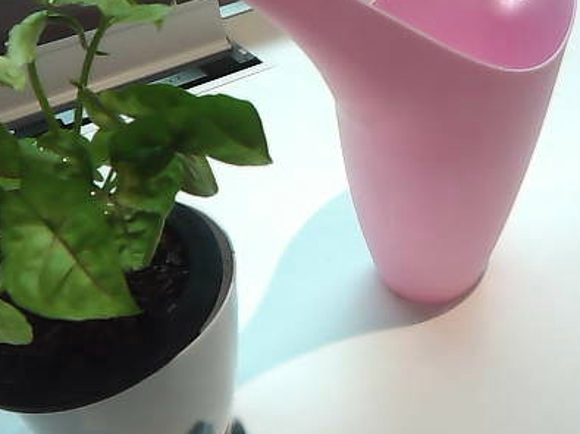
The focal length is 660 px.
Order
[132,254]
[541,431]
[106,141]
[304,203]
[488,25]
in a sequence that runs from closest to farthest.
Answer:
[132,254] → [106,141] → [541,431] → [488,25] → [304,203]

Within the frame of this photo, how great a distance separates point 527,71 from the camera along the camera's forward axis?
31.5 centimetres

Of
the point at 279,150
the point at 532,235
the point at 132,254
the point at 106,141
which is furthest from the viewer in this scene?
the point at 279,150

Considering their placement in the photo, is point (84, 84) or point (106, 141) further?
point (84, 84)

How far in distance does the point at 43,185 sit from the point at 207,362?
0.12 meters

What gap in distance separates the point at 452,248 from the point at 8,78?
0.27 metres

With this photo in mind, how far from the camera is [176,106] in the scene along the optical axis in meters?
0.26

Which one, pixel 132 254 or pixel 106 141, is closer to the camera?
pixel 132 254

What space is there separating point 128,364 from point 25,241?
0.08 metres

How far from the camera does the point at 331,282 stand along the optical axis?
0.49m

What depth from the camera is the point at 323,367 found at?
43.0 cm

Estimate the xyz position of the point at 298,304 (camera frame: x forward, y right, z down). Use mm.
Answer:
(473, 6, 61)

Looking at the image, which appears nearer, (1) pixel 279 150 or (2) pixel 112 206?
(2) pixel 112 206

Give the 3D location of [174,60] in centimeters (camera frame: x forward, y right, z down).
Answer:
(78.0, -13.8, -18.6)

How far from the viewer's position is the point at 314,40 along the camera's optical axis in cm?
27.3

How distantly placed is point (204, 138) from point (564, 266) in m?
0.32

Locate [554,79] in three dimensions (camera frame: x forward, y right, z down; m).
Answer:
(0.349, 0.139, -0.072)

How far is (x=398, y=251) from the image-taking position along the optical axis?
0.42m

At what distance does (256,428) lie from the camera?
1.318 feet

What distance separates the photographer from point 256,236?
530 millimetres

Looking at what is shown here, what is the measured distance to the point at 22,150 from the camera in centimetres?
24.9

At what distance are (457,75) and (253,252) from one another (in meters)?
0.26

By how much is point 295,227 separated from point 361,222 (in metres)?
0.11
